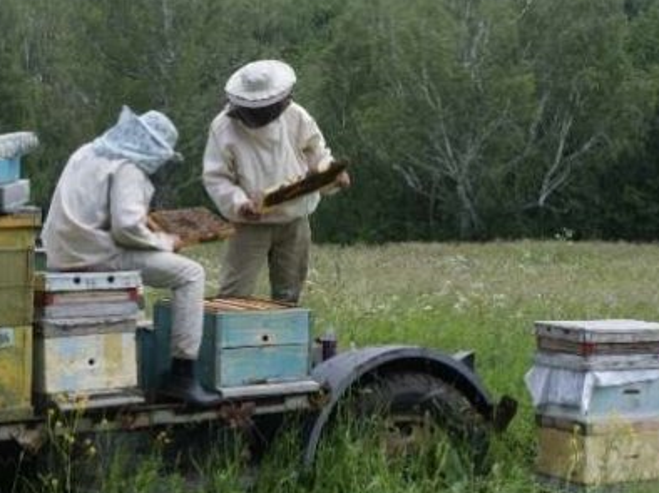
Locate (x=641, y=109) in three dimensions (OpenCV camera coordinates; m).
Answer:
(10.83, -4.76, 47.25)

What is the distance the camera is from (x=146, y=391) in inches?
246

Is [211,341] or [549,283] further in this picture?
[549,283]

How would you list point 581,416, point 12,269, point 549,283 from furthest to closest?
point 549,283, point 581,416, point 12,269

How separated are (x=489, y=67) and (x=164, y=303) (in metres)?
39.5

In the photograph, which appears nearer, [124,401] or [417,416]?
[124,401]

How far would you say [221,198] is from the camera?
7172 mm

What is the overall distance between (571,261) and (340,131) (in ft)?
82.0

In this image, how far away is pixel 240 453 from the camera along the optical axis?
6.22 metres

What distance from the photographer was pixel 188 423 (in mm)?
6184

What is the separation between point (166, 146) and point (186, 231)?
46 centimetres

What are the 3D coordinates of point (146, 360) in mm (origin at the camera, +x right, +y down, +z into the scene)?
(-844, 524, 6291)

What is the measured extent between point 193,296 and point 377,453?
3.85 feet

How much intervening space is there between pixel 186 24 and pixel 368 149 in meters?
12.7

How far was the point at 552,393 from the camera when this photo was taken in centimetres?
685

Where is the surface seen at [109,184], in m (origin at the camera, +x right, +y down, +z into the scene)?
(-0.98, -0.27, 6.03)

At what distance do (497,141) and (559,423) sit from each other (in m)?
40.6

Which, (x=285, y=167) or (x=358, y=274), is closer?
(x=285, y=167)

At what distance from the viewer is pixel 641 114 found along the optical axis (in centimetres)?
4720

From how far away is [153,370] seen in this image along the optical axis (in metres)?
6.27

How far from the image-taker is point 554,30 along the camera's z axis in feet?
149

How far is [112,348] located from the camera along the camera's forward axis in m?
5.74

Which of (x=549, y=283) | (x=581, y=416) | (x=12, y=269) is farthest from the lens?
(x=549, y=283)
